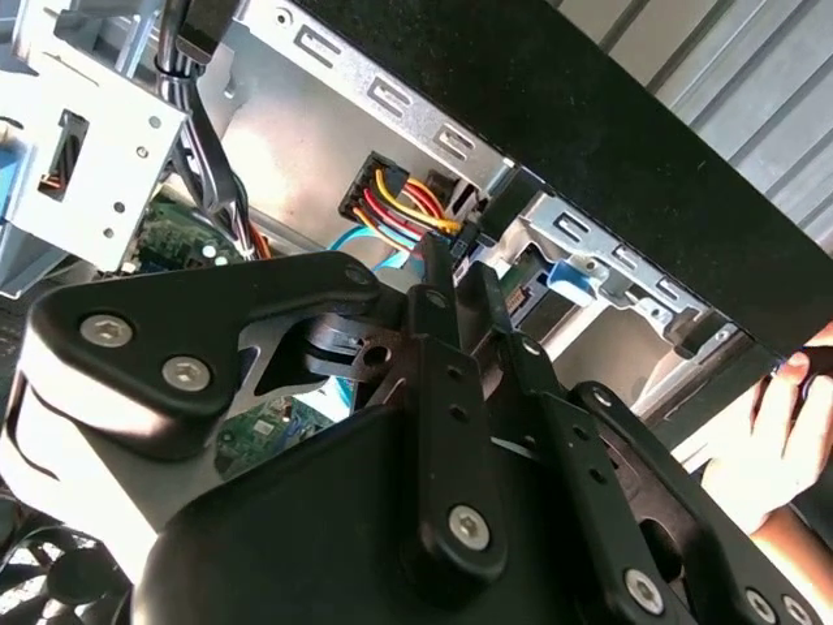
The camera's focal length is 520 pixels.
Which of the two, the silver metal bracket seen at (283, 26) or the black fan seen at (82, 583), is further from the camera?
the black fan
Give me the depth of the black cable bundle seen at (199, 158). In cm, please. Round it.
approx. 19 centimetres
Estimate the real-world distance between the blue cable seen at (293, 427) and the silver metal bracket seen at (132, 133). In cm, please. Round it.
approx. 28 centimetres
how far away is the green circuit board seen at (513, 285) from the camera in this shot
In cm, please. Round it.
approx. 20 centimetres
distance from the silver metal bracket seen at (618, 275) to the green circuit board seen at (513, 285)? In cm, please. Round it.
approx. 4 centimetres
